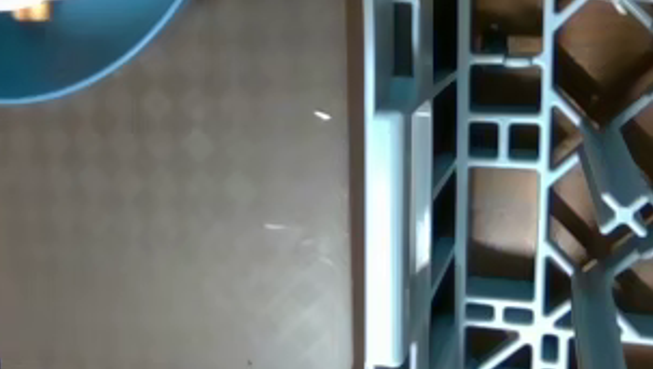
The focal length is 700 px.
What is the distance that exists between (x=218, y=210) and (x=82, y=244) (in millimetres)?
72

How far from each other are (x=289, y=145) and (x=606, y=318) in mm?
129

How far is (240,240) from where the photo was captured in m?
0.297

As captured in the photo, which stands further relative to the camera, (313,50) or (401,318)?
(313,50)

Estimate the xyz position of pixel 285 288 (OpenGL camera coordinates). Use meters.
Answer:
(-0.017, -0.042, -0.297)

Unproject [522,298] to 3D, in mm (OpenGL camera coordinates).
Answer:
(70, -40, -257)

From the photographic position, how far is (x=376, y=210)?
0.170 metres

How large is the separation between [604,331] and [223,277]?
0.515ft

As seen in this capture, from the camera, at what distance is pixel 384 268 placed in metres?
0.174

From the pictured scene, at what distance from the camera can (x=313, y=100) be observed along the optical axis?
0.270m

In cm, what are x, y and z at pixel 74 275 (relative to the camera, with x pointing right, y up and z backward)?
(-11.6, -4.1, -32.8)

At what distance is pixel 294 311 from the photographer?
0.980ft

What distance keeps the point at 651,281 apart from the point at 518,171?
6.2cm

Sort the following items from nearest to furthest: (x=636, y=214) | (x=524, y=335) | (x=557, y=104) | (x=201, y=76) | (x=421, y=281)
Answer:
(x=636, y=214) < (x=421, y=281) < (x=557, y=104) < (x=524, y=335) < (x=201, y=76)

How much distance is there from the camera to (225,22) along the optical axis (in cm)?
27.2

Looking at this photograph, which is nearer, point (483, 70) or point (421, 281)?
point (421, 281)

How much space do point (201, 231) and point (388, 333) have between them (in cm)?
14.1

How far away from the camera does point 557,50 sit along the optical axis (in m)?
0.235

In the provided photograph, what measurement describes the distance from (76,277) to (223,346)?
0.076 metres

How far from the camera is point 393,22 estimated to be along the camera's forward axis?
0.164 metres

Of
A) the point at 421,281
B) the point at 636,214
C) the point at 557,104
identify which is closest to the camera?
the point at 636,214

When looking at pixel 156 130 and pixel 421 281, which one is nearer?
pixel 421 281

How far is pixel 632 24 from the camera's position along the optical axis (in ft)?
0.761
